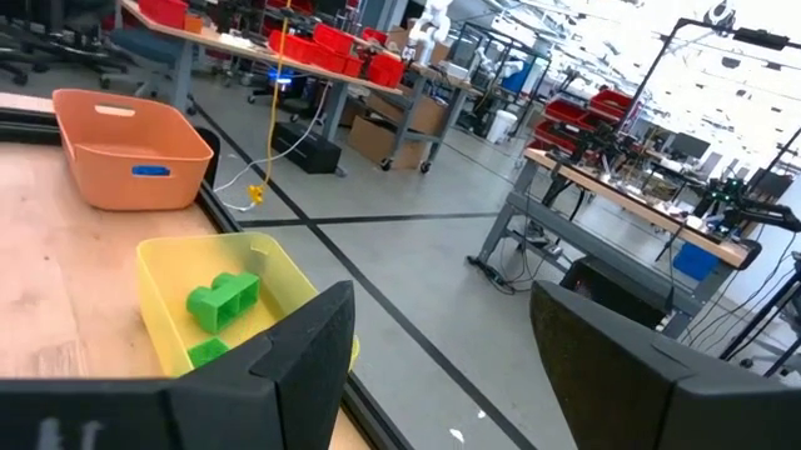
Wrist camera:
[request] Which is nearer in depth, the orange bin @ (132, 183) or the yellow bin @ (179, 261)?
[reply] yellow bin
[request] The green block @ (218, 304) — how wide is it in reality, in centimeters?
[reply] 4
[request] Actual length of the green block @ (218, 304), please. Give it in centimeters.
[reply] 6
[request] i need the depth for the green block @ (218, 304)
Give it in centimeters.
[reply] 35
